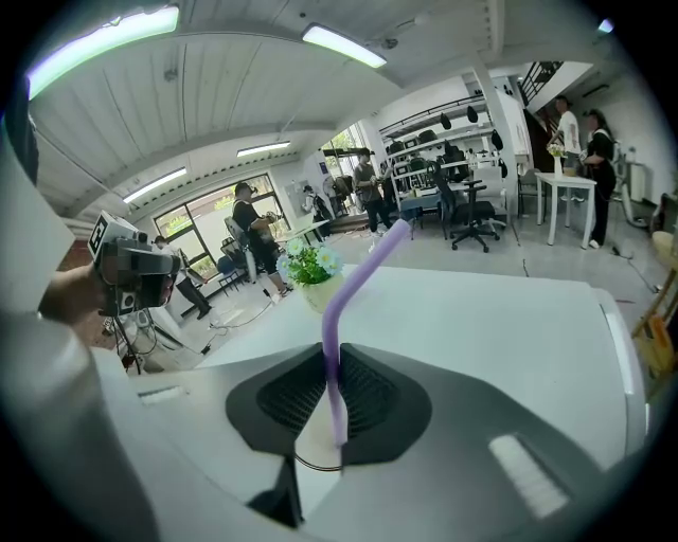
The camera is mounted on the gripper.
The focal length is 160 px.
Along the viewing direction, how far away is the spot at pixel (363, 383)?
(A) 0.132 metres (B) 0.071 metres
B
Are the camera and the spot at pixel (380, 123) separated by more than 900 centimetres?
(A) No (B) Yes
A
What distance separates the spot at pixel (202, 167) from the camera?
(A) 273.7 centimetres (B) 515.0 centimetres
A
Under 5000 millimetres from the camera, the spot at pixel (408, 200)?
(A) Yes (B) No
A
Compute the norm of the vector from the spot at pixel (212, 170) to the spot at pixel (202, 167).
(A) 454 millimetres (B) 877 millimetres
A
